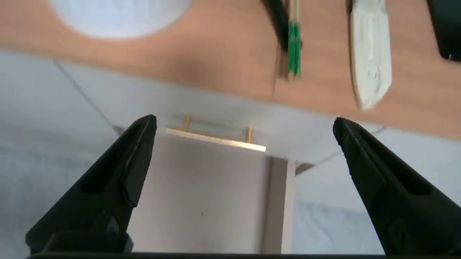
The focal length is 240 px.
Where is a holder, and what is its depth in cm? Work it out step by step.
Pixel: (118, 16)
Edges: (61, 19), (176, 19)
Apparent size = 176 − 61 = 115 px
Physical size ≈ 11.5 cm
Depth = focal length × physical size / apparent size = 240 × 11.5 / 115 = 24.0 cm
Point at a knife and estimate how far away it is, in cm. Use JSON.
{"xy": [369, 50], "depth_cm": 27.9}
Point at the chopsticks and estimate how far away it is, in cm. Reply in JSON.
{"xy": [293, 43], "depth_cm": 25.8}
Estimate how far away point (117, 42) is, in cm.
24.8
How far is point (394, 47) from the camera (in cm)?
30.7
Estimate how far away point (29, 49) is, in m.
0.241
